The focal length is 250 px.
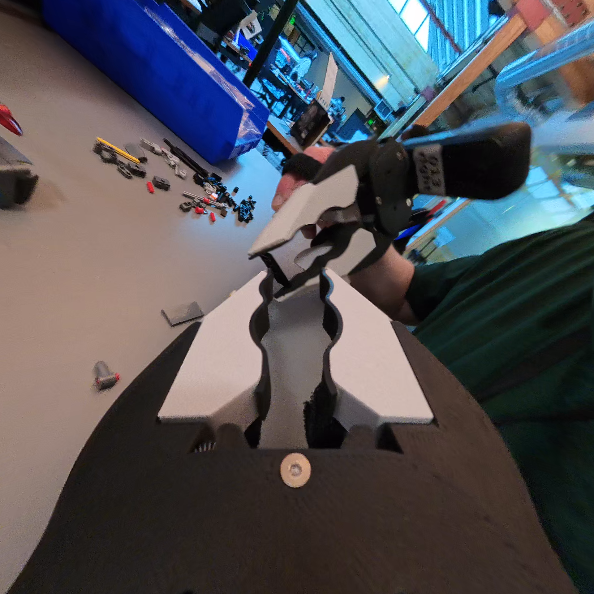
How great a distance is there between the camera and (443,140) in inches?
6.91

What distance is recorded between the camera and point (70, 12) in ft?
1.07

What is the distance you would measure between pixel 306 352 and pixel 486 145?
0.23 metres

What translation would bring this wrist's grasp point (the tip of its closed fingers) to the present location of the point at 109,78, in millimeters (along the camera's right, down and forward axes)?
(-275, -305, 214)

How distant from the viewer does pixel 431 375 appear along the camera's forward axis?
73mm

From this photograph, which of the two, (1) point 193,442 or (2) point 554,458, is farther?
(2) point 554,458

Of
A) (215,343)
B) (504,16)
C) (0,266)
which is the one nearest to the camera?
(215,343)

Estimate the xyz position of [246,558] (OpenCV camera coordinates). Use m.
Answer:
(-0.008, 0.041, 0.039)

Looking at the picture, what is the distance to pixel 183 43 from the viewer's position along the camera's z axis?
1.544 feet

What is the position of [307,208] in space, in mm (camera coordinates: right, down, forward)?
(7, -61, 170)

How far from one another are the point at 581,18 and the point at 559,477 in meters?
4.62

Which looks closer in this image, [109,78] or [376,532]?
[376,532]

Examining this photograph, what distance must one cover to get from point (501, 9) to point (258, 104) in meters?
4.72

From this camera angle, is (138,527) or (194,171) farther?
(194,171)

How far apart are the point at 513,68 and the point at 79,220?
4.58 meters

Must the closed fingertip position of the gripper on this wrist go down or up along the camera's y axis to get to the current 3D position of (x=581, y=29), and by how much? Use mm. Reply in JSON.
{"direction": "up", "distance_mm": 2211}

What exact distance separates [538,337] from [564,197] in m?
5.02

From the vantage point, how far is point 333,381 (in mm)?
71

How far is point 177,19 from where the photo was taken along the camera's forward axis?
0.46 meters

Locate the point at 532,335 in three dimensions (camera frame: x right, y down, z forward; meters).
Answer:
(0.225, 0.036, 0.237)

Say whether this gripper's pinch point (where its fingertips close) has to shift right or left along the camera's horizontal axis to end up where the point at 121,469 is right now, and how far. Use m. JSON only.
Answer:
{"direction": "left", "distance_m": 0.037}

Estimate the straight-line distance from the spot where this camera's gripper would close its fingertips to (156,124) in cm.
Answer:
39.7

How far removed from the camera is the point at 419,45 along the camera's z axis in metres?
4.76

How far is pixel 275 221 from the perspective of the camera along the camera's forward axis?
0.17 meters

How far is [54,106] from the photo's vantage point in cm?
25.5

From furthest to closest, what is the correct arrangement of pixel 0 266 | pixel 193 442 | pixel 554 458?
1. pixel 554 458
2. pixel 0 266
3. pixel 193 442

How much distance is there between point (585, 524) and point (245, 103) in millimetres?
692
